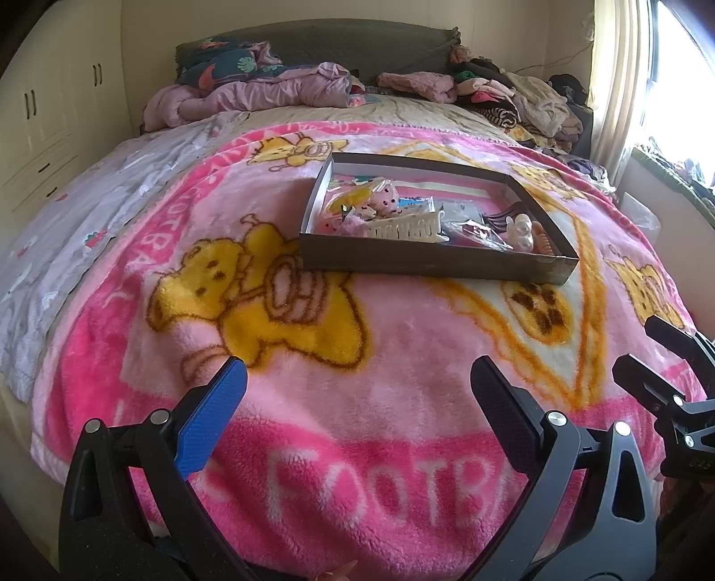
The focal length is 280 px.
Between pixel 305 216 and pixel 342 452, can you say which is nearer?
pixel 342 452

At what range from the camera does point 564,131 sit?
119.3 centimetres

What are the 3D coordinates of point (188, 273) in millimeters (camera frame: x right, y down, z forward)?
(-177, -12, 251)

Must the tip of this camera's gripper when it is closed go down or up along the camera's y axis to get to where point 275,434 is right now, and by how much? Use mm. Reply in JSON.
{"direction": "down", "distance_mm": 56}

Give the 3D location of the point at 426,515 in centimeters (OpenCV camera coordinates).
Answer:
(4.4, 14.3, 12.3)

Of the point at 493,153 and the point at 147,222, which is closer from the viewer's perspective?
the point at 147,222

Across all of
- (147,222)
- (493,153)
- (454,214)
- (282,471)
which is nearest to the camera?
(282,471)

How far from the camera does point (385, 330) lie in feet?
0.700

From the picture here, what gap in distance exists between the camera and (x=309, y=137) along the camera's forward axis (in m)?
0.575

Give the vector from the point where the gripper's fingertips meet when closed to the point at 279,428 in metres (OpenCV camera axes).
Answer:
(-0.047, 0.053, 0.018)

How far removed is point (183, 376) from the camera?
16.2 centimetres

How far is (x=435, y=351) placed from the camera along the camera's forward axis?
0.200 metres

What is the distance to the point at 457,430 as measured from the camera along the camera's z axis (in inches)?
6.33

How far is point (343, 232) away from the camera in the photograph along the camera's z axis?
0.819 ft

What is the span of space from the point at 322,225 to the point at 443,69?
6.649 feet

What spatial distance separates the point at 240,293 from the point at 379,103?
1348mm

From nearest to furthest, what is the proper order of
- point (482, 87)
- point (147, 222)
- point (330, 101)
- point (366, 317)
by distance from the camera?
point (366, 317) < point (147, 222) < point (330, 101) < point (482, 87)

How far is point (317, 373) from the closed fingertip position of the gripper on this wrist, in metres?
0.069

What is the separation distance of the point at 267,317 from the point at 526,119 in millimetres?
1892

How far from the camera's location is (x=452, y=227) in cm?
25.8

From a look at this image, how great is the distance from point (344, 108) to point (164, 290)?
1.133 metres

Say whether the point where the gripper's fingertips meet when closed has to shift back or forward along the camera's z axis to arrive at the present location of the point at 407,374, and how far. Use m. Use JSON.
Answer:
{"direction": "forward", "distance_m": 0.059}

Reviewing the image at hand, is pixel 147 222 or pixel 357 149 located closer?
pixel 147 222

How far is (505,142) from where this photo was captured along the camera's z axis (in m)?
0.733

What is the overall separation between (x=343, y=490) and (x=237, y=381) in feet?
0.310

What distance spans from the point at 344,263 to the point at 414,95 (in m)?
1.673

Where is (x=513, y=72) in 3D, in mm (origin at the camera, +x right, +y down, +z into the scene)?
(1224, -1662, 1400)
